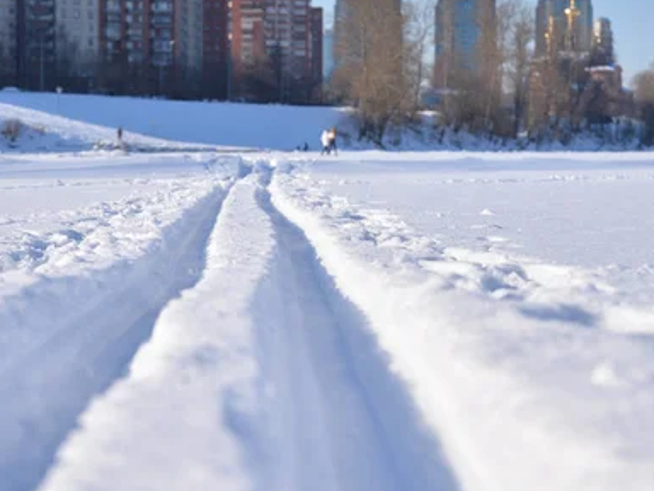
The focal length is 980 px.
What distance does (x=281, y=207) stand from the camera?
1397cm

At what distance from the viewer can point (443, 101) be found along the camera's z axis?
65709 millimetres

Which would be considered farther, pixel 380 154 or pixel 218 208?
pixel 380 154

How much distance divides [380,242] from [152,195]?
8.08m

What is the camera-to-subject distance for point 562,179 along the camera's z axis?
987 inches

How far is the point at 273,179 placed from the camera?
22077mm

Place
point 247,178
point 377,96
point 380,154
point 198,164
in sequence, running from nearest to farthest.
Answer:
point 247,178 → point 198,164 → point 380,154 → point 377,96

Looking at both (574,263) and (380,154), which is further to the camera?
(380,154)

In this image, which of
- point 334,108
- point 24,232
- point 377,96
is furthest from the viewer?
point 334,108

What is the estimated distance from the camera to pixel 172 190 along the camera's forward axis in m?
17.7

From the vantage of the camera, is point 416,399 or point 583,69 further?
point 583,69

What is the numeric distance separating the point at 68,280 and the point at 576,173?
2537cm

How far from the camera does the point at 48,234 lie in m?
9.12

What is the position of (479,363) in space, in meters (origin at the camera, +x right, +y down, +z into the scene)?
(0.64, 0.50, 4.18)

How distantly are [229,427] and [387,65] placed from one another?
54097 mm

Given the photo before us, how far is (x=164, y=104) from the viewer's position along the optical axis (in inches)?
2406

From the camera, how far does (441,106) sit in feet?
215

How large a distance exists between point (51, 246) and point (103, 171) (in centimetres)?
1900

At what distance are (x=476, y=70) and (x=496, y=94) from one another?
2.28 m

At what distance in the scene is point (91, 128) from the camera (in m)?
52.4

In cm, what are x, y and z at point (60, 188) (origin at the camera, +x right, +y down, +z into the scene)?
(-522, -112, 1891)

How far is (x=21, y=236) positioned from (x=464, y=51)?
64.9 metres

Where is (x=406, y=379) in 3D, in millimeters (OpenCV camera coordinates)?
(350, 593, 4370)
